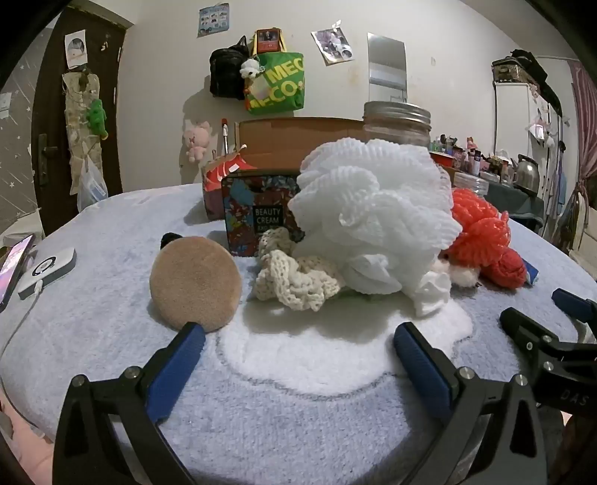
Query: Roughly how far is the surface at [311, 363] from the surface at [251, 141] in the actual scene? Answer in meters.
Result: ~0.466 meters.
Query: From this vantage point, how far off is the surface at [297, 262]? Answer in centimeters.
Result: ~12.0 centimeters.
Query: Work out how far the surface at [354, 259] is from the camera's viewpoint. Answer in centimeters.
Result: ~10.4 centimeters.
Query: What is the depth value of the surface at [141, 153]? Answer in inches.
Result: ~46.7 inches.
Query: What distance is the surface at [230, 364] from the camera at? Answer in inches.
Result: ~3.7 inches.
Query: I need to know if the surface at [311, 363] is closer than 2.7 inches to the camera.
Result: No.
